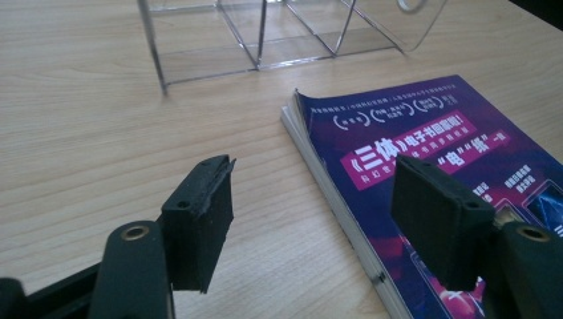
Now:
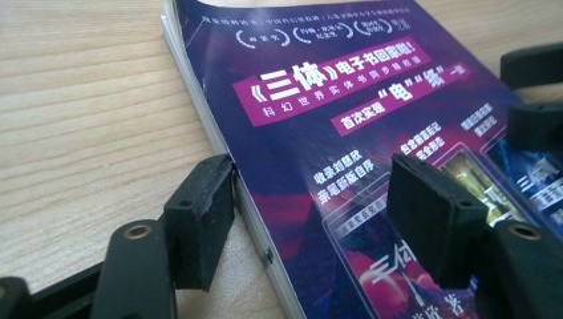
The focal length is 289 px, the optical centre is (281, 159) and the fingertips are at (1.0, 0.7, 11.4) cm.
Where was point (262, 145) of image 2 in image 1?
[366, 204]
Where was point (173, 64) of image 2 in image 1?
[290, 141]
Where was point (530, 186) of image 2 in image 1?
out of view
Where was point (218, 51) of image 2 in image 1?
[326, 134]
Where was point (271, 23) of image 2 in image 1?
[354, 107]
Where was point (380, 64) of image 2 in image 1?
[437, 136]
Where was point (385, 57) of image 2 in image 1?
[440, 130]
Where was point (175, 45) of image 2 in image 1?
[297, 131]
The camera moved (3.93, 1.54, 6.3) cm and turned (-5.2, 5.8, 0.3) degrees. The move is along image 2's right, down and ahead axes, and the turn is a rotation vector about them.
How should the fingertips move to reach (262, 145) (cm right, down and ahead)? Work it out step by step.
Match in image 1: (366, 204)
Lens distortion: small
With the camera's turn undone = (366, 204) rotated by (5.2, -5.8, -0.3) degrees = (335, 176)
Parallax in x = 335 − 262 = 73 px
Pixels from centre = 335 − 281 = 54 px
Depth = (focal length × move right − pixels from centre × move ahead) ÷ parallax = (289 × 3.93 − 54 × 6.3) ÷ 73 = (1135.77 − 340.2) ÷ 73 = 795.57 ÷ 73 = 10.9 cm
Right of the camera = (x − centre x) × depth ÷ focal length = (262 − 281) × 10.9 ÷ 289 = -0.7 cm
Down from the camera = (y − centre y) × depth ÷ focal length = (145 − 159) × 10.9 ÷ 289 = -0.5 cm
Offset = (right, down, depth) − fingertips = (-0.7, -0.5, 10.9) − (1.0, 0.7, 11.4) = (-1.7, -1.2, -0.5) cm
Between the fingers? maybe
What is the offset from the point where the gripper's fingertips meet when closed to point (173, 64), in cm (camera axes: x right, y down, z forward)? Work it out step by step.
Match in image 1: (290, 141)
Lens distortion: small
With the camera's turn undone = (290, 141) rotated by (5.2, -5.8, -0.3) degrees = (260, 114)
Parallax in x = 260 − 173 = 87 px
Pixels from centre = 260 − 281 = -21 px
Depth = (focal length × move right − pixels from centre × move ahead) ÷ parallax = (289 × 3.93 − (-21) × 6.3) ÷ 87 = (1135.77 − (-132.3)) ÷ 87 = 1268.07 ÷ 87 = 14.6 cm
Right of the camera = (x − centre x) × depth ÷ focal length = (173 − 281) × 14.6 ÷ 289 = -5.5 cm
Down from the camera = (y − centre y) × depth ÷ focal length = (64 − 159) × 14.6 ÷ 289 = -4.8 cm
Offset = (right, down, depth) − fingertips = (-5.5, -4.8, 14.6) − (1.0, 0.7, 11.4) = (-6.5, -5.5, 3.2) cm
Between the fingers? no
